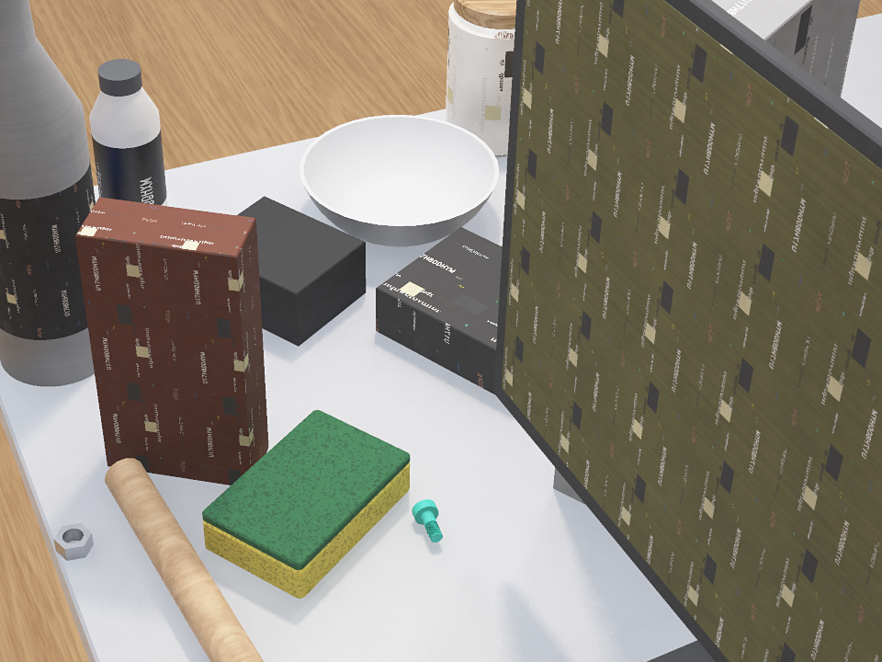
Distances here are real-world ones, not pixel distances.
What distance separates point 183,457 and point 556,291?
0.298 meters

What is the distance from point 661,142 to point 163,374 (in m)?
0.388

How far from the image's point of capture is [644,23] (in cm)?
70.8

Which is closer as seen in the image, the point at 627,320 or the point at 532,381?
the point at 627,320

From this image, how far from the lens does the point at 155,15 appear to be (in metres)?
2.763

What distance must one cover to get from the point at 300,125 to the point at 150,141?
4.323 feet

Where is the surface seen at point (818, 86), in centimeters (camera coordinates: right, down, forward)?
(14.0, -9.1, 62.2)

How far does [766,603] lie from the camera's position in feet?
2.471

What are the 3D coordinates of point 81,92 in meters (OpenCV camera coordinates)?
(-0.551, -0.365, 2.570)

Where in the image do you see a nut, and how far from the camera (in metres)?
[73,535], 0.999 metres

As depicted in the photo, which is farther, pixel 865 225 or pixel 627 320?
pixel 627 320

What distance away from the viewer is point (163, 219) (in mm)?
951

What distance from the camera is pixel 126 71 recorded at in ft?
3.886

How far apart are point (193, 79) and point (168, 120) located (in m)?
0.123

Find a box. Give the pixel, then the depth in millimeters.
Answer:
(303, 270), 1137 millimeters

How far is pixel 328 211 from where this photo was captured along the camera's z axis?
3.933 feet

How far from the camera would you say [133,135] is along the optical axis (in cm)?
119.4

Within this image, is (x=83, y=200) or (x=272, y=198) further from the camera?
(x=272, y=198)

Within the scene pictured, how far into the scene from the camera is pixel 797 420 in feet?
2.260
